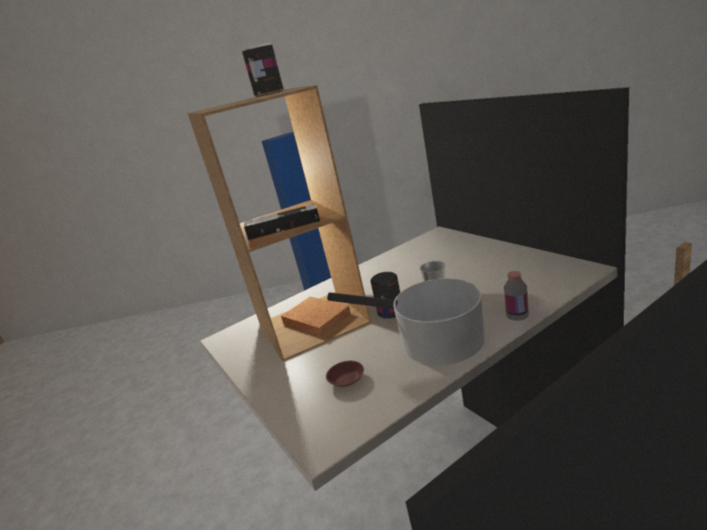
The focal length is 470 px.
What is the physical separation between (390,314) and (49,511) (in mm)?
1979

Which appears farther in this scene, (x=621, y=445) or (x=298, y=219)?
(x=298, y=219)

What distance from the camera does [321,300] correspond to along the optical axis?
1372 millimetres

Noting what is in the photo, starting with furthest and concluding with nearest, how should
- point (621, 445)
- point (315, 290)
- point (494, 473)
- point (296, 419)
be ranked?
point (315, 290) → point (296, 419) → point (621, 445) → point (494, 473)

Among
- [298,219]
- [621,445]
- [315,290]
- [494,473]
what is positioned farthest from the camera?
[315,290]

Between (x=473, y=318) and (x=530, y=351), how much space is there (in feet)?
2.521

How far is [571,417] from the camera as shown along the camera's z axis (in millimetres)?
545

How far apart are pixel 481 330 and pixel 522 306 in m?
0.141

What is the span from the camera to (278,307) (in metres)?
1.464

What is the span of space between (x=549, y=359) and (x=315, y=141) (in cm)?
108.5

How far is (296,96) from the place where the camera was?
3.782 ft

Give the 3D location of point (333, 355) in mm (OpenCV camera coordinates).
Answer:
(-49, 225, 1161)

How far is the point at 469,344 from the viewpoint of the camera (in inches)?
40.45

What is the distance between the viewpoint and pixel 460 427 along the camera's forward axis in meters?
2.062

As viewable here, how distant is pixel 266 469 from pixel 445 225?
4.348 ft

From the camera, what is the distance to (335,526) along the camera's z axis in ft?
5.746

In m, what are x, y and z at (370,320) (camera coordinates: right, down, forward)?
(0.046, 0.149, 1.261)

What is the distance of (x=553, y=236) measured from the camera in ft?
4.542

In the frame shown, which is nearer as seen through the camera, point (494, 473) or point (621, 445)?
point (494, 473)

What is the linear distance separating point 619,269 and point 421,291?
1.811ft

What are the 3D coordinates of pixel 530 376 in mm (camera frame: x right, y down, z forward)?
(649, 409, 1711)

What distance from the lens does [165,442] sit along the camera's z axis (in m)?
2.381
